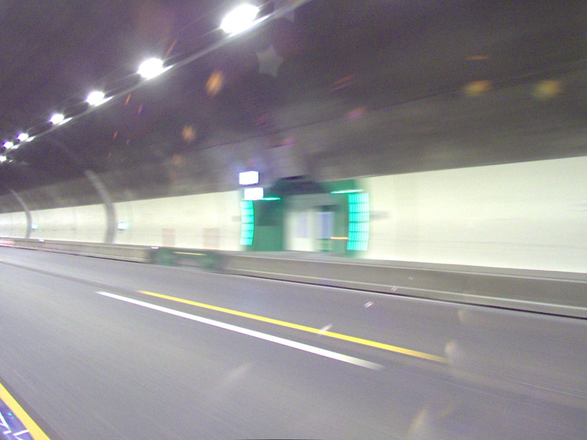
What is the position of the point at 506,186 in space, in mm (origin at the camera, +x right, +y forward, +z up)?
(6169, 10848, 936)

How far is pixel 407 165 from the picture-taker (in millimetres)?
12356

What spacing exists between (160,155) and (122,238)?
31.0 feet

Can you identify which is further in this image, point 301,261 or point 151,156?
point 151,156

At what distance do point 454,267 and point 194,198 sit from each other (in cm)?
1371

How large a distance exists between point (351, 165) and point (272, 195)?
15.3ft

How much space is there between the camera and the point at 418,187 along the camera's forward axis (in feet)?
40.6

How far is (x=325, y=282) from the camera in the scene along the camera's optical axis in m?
8.32

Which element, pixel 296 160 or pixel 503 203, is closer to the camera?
pixel 503 203

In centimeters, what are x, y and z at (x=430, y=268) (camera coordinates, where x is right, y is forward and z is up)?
(443, 1205, -153)

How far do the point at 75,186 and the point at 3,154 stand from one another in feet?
21.7

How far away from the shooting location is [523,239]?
1062 cm

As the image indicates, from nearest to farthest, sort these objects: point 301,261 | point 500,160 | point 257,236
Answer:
point 500,160 → point 301,261 → point 257,236

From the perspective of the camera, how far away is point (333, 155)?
541 inches

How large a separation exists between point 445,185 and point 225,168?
32.5ft

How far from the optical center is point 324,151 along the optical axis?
13.8m

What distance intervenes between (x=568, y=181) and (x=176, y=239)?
18.5 metres

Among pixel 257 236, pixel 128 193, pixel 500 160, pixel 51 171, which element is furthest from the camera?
pixel 51 171

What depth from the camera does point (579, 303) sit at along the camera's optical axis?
5502 millimetres

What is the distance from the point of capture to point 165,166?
19.9 m

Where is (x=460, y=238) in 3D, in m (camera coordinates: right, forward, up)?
(5.24, 11.68, -0.57)

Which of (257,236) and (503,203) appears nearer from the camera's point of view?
(503,203)

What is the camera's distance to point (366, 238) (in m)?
13.7
